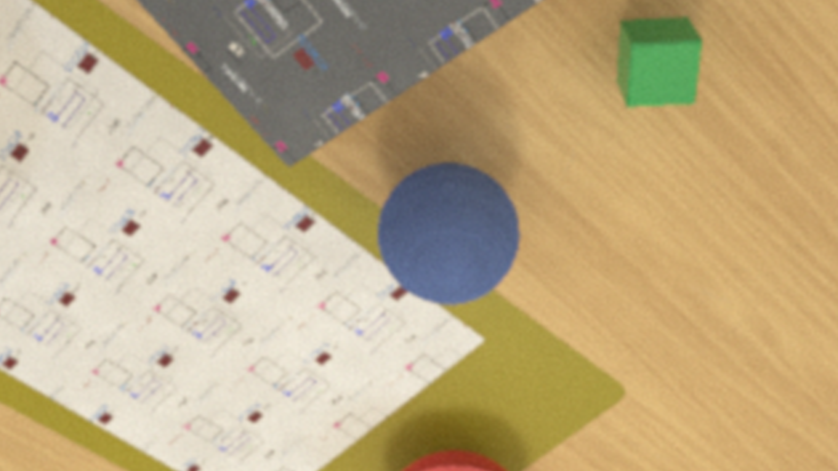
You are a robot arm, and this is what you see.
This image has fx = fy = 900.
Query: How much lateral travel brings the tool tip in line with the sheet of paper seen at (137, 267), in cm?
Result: 14.5 centimeters to the left, approximately.
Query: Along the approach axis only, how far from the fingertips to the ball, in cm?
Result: Estimated 27.4 centimeters.
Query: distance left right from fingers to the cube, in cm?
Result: Roughly 10.5 centimeters to the right for the cube.
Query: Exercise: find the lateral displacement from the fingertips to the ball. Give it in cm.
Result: Probably 1.7 centimeters to the right.
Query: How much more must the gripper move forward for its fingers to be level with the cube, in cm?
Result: 30.0 centimeters.
